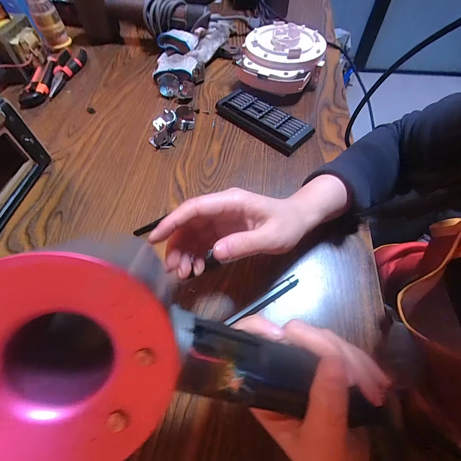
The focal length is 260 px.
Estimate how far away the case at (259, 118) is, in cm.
42.1
